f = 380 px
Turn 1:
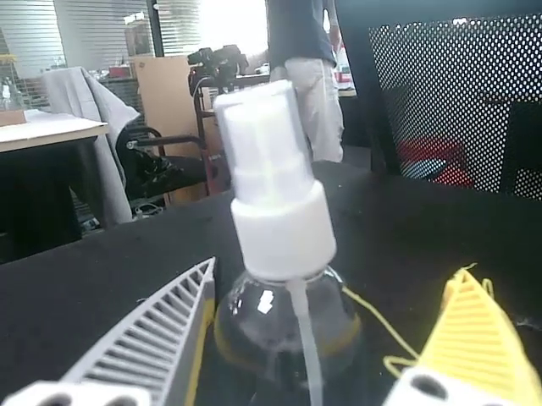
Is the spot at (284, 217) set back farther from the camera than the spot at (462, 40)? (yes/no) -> no
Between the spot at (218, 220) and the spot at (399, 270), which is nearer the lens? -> It looks like the spot at (399, 270) is nearer.
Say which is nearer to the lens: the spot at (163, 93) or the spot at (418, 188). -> The spot at (418, 188) is nearer the lens.
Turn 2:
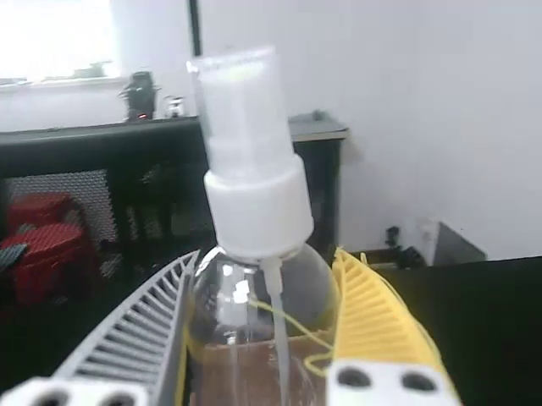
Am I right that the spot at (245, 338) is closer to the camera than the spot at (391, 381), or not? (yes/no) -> no
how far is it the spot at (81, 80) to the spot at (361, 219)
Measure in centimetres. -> 146.5 centimeters or so.
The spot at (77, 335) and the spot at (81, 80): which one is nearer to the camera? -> The spot at (77, 335) sits closer.
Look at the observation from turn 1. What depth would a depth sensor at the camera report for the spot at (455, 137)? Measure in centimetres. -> Roughly 40.1 centimeters from the viewpoint.
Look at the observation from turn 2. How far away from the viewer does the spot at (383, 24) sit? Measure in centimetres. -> 163.0 centimeters, roughly.
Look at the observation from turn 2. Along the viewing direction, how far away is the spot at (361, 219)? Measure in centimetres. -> It's about 185.2 centimeters away.
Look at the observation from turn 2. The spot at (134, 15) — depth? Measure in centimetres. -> Around 170.6 centimeters.
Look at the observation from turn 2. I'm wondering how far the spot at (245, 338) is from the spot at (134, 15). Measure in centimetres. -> Approximately 189.8 centimeters.
